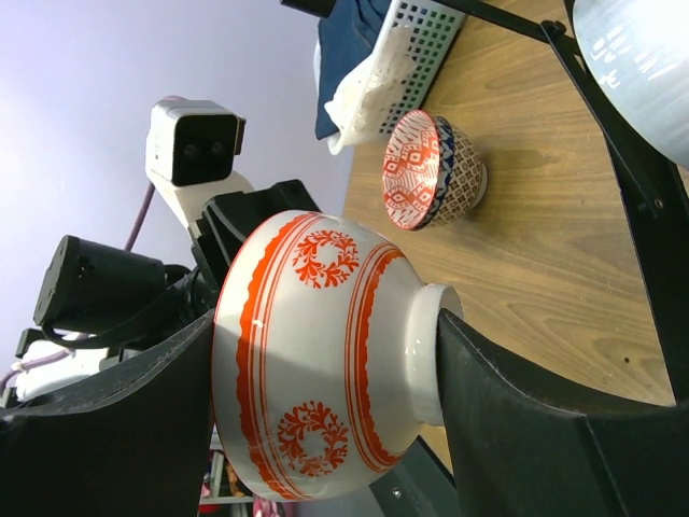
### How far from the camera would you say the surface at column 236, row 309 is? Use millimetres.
approximately 126 mm

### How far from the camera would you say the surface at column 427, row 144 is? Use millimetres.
approximately 458 mm

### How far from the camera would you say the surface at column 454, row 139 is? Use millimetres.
approximately 387 mm

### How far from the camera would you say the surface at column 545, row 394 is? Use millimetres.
approximately 73 mm

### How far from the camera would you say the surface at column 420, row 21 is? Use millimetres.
approximately 481 mm

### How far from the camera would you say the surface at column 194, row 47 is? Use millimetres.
approximately 754 mm

